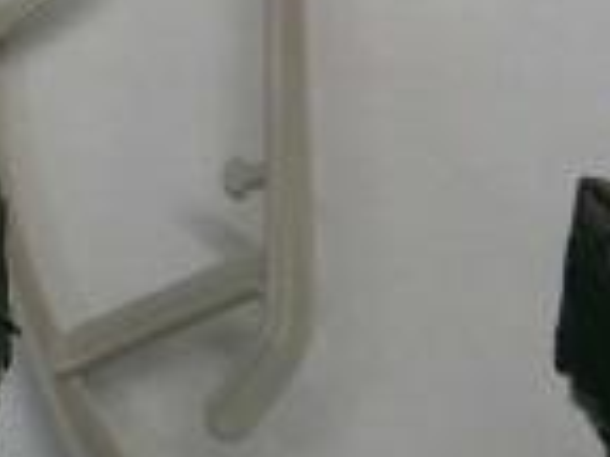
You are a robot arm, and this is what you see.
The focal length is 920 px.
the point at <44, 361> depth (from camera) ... 208 mm
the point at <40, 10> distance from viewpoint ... 261 mm
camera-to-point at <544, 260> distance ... 233 mm
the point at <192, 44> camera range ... 259 mm
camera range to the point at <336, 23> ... 266 mm
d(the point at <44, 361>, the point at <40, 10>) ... 110 mm
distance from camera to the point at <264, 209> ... 234 mm
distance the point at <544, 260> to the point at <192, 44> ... 111 mm
